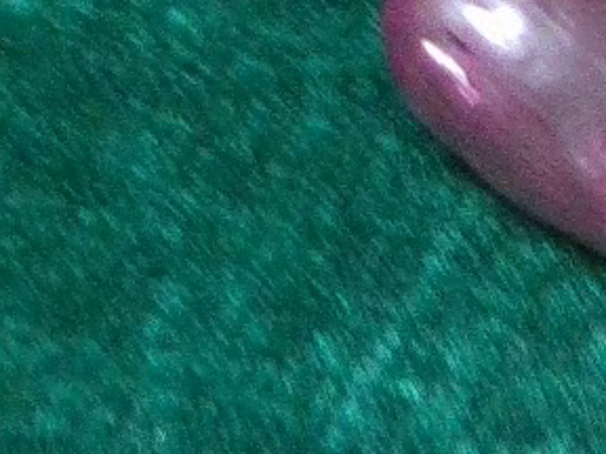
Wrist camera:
**Question:** Tell me how far into the scene point [337, 118] sits, measured from the camera. In cm, please. Tell me briefly.
**Answer:** Its depth is about 27 centimeters.

**Question:** Tell me how far it is between point [152, 310] and point [577, 66]. In cm, please. Tell me briefly.
**Answer:** Best guess: 10 centimeters.

**Question:** What's the z-distance of point [312, 148] from the camera in cm? Tell me briefly.
**Answer:** It's roughly 27 centimeters from the lens.

**Question:** Is point [577, 66] further away from the camera than point [22, 272]? Return a boolean.
**Answer:** False

